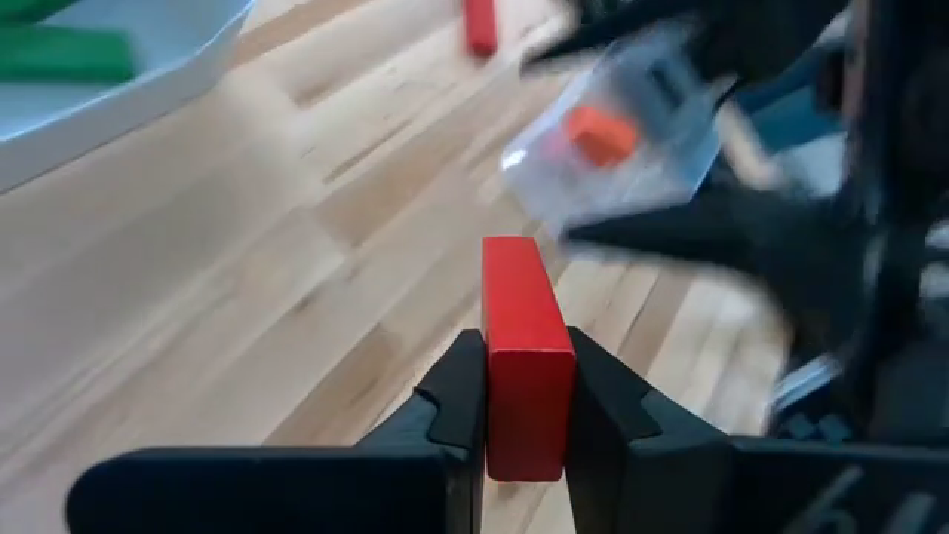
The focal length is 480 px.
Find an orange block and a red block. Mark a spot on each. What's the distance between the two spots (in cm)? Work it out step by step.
Orange block: at (601, 132), depth ≈ 40.9 cm
Red block: at (531, 358), depth ≈ 8.2 cm
Difference across the image ≈ 16.4 cm
Depth difference = 40.9 - 8.2 = 32.7 cm
Distance = √(difference across the image² + depth difference²) = √(16.4² + 32.7²) = 36.6 cm
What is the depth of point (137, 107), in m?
0.237
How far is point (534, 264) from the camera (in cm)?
12.1
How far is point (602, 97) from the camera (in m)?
0.493
